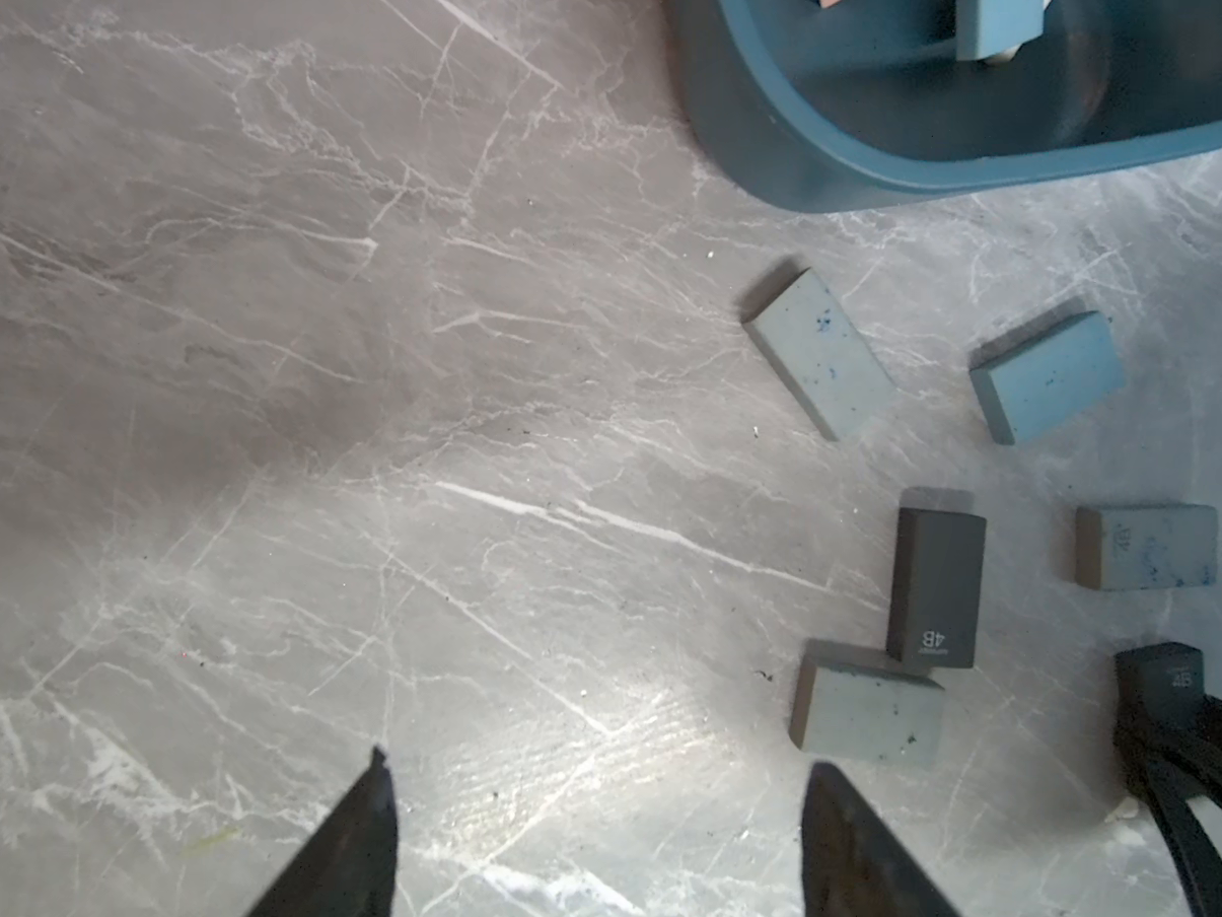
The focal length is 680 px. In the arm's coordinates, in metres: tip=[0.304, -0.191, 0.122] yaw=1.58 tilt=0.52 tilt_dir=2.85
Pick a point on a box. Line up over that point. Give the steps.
Box: pixel (971, 171)
Going straight down, the gripper lands at: (544, 609)
Gap right in the picture ≈ 0.088 m
Gap up in the picture ≈ 0.101 m
Picture right, in the arm's axes = (cos(yaw), sin(yaw)) = (cos(1.58), sin(1.58)) = (-0.009, 1.000)
Picture up, in the arm's axes = (-sin(yaw), cos(yaw)) = (-1.000, -0.009)
Move = gap right × picture right + gap up × picture up = 0.088 × (-0.009, 1.000) + 0.101 × (-1.000, -0.009) = (-0.102, 0.087) m
Goal = tip + move = (0.304, -0.191) + (-0.102, 0.087) = (0.202, -0.104) m
Distance to move = √((-0.102)² + 0.087²) = 0.134 m
Lined up to begin with (within 0.02 m)? 0.134 ≥ 0.02, so no
